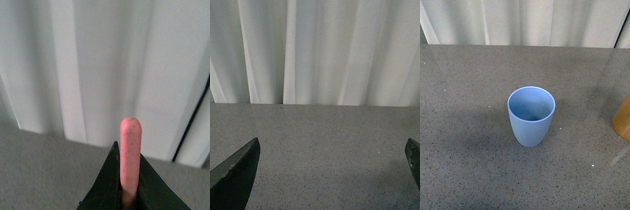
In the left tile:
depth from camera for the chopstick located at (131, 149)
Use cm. 6.8 centimeters, roughly.
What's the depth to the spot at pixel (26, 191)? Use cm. About 37.0 centimeters.
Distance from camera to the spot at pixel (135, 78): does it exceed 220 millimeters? Yep.
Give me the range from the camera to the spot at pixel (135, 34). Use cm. It's roughly 32.8 centimeters from the lens.
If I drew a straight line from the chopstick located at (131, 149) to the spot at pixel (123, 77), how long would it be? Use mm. Approximately 323 millimeters.
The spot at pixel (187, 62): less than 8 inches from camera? Nope.
